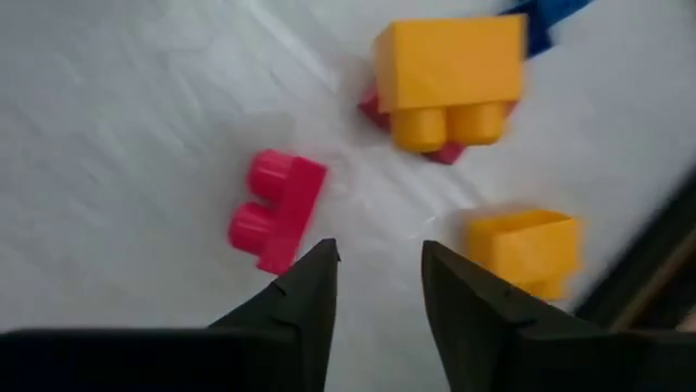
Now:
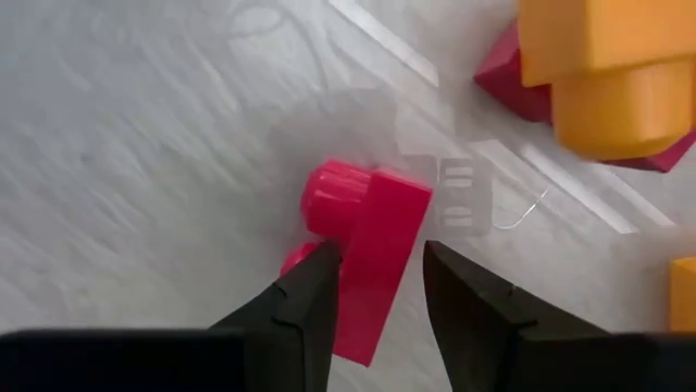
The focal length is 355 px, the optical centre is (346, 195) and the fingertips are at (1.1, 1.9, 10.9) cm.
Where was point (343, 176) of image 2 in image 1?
[276, 159]
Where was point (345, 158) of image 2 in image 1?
[276, 148]
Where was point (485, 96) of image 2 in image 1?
[364, 117]
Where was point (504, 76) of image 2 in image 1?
[372, 106]
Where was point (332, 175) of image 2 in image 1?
[268, 157]
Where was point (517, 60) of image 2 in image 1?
[376, 99]
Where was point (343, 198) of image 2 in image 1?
[275, 173]
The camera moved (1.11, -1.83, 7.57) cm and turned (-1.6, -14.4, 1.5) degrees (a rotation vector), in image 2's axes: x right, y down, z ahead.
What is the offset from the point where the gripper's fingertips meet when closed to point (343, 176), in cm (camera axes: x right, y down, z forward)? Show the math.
Same point in image 1: (276, 159)
Lens distortion: small
With the camera's turn undone = (276, 159) rotated by (1.6, 14.4, -1.5) degrees = (365, 150)
Parallax in y = 150 - 176 = -26 px
Pixels from centre = 150 - 195 = -45 px
Depth = (focal length * move down - pixels from centre * move ahead) / parallax = (355 * (-1.83) - (-45) * 7.57) / (-26) = (-649.65 - (-340.65)) / (-26) = -309 / (-26) = 11.9 cm
Right of the camera = (x - centre x) * depth / focal length = (343 - 346) * 11.9 / 355 = -0.1 cm
Down from the camera = (y - centre y) * depth / focal length = (176 - 195) * 11.9 / 355 = -0.6 cm
From the fingertips = (right, down, depth) - fingertips = (-0.1, -0.6, 11.9) - (1.1, 1.9, 10.9) = (-1.2, -2.5, 1.0) cm
Between the fingers? no
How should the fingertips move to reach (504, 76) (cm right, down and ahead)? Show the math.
Same point in image 1: (372, 106)
Lens distortion: small
With the camera's turn undone = (372, 106) rotated by (1.6, 14.4, -1.5) degrees = (463, 89)
Parallax in x = 463 - 504 = -41 px
Pixels from centre = 463 - 346 = 117 px
Depth = (focal length * move right - pixels from centre * move ahead) / parallax = (355 * 1.11 - 117 * 7.57) / (-41) = (394.05 - 885.69) / (-41) = -491.64 / (-41) = 12.0 cm
Right of the camera = (x - centre x) * depth / focal length = (504 - 346) * 12.0 / 355 = 5.3 cm
Down from the camera = (y - centre y) * depth / focal length = (76 - 195) * 12.0 / 355 = -4.0 cm
From the fingertips = (right, down, depth) - fingertips = (5.3, -4.0, 12.0) - (1.1, 1.9, 10.9) = (4.2, -5.9, 1.1) cm
Between the fingers? no
